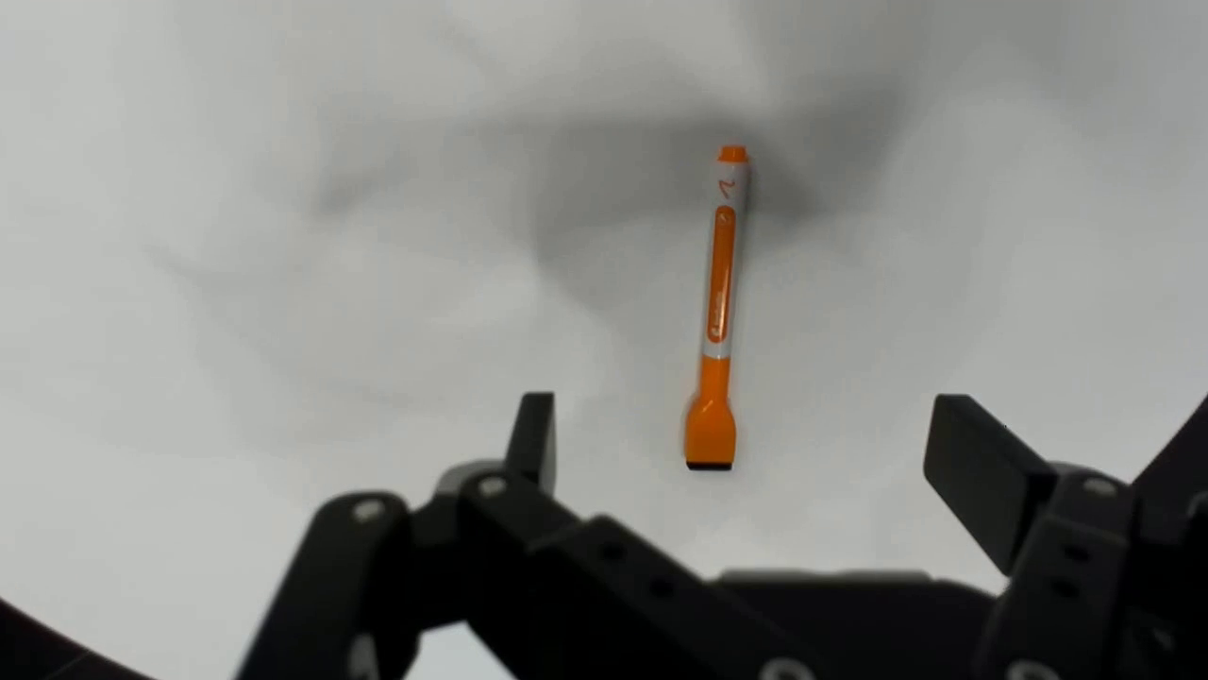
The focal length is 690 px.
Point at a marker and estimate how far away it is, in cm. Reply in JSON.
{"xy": [711, 433], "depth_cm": 27.4}
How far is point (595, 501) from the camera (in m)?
0.298
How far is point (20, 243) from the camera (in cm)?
25.8
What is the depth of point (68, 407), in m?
0.280
